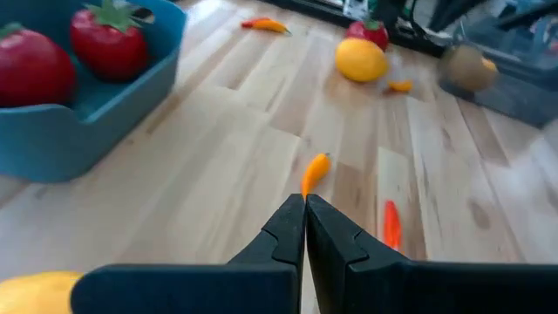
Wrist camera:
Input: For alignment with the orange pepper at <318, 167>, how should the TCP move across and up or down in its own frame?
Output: It's 25 millimeters right and 44 millimeters down in the gripper's frame.
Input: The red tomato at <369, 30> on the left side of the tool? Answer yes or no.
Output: no
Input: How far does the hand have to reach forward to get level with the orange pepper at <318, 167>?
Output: About 155 millimeters along the axis.
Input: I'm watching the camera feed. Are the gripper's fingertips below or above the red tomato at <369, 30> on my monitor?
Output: The gripper's fingertips appear below the red tomato at <369, 30> in the picture.
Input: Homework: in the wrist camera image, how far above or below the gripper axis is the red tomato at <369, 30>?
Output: That's 94 millimeters up, gripper frame.
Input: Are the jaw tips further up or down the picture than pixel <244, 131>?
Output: The jaw tips are further down in the picture.
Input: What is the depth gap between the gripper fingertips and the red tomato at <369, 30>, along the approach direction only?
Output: Close to 365 millimeters.
